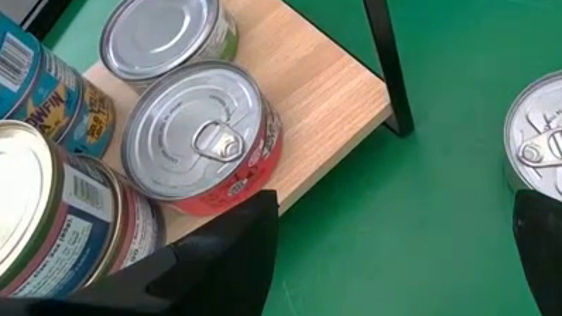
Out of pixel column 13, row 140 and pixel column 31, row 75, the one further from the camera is pixel column 31, row 75.
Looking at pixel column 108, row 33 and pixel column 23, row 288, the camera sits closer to pixel column 23, row 288.
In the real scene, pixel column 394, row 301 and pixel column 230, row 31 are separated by 20 centimetres, point to point.
